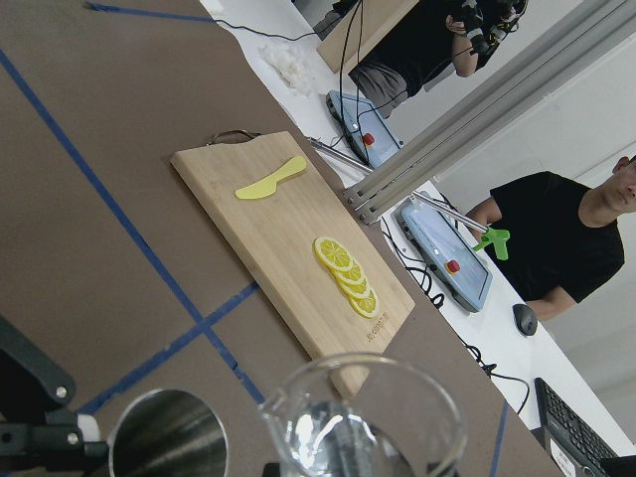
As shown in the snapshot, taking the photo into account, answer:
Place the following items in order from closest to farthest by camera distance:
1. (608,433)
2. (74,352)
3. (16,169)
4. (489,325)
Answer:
(74,352), (16,169), (489,325), (608,433)

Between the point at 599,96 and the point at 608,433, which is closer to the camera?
the point at 608,433

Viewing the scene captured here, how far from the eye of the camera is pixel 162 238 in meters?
0.452

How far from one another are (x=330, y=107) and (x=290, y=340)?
0.792 m

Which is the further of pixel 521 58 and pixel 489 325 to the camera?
pixel 489 325

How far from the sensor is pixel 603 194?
1552 millimetres

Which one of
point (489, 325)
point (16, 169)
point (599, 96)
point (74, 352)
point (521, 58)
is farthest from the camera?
point (599, 96)

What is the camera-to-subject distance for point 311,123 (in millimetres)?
1051

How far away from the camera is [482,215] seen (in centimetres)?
171.1

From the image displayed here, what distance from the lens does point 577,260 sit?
5.263ft

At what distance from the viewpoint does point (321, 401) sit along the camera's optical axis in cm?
24.5

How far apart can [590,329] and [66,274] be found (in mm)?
2810

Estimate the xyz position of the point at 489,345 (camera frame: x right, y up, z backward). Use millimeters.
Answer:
(395, -252, -1067)

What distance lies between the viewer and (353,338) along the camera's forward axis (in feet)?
1.784

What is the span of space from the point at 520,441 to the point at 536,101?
1.683 feet

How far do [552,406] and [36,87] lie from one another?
1.174 metres

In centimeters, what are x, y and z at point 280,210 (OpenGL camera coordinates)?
(-4.9, 3.4, -58.0)

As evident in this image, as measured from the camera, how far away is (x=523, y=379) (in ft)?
3.578

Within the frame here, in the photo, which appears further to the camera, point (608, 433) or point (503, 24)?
point (608, 433)

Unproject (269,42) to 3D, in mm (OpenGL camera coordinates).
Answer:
(-121, 479, -1131)

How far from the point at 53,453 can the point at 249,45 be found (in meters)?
1.018

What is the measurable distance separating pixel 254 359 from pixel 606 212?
5.038 feet

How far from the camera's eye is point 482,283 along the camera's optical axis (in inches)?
45.49
